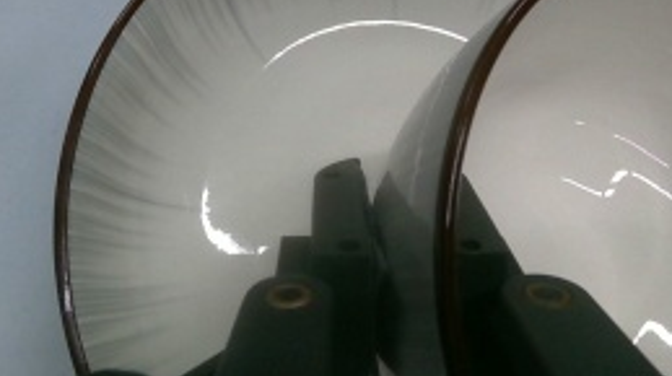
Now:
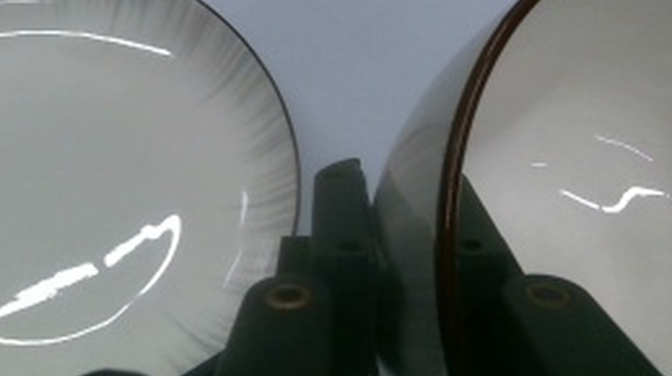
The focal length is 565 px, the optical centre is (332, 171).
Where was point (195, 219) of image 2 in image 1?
hidden
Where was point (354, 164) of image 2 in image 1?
on the gripper
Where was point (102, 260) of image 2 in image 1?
hidden
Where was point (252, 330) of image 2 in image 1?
on the gripper
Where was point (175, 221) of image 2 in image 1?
hidden
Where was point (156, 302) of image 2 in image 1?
out of view
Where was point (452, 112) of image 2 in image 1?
on the gripper
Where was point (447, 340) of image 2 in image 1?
on the gripper
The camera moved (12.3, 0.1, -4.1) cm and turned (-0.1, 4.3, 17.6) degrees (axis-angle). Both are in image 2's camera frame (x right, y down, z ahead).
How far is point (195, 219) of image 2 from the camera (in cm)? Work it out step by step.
Same point in image 1: hidden, so can't triangulate
Depth ≈ 20.4 cm
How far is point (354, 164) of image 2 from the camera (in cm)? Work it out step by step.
Same point in image 1: it moves with the camera, so can't triangulate
Depth ≈ 11.6 cm
